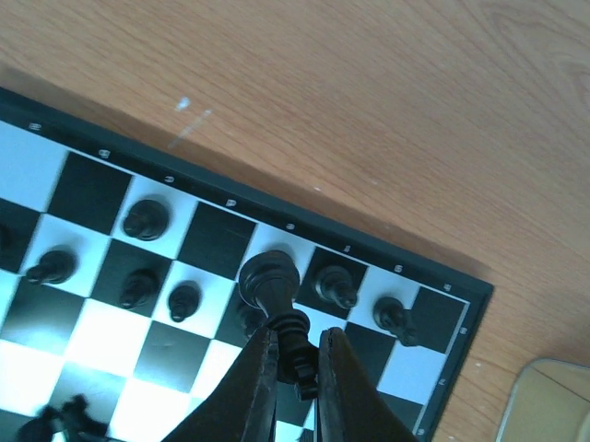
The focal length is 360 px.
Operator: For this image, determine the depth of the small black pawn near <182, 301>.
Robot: 17.3 cm
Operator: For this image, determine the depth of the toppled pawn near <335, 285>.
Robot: 17.8 cm
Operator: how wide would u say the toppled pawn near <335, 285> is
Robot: 2.0 cm
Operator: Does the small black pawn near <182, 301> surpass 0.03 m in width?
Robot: No
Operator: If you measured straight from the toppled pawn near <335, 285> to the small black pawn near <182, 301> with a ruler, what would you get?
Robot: 7.4 cm
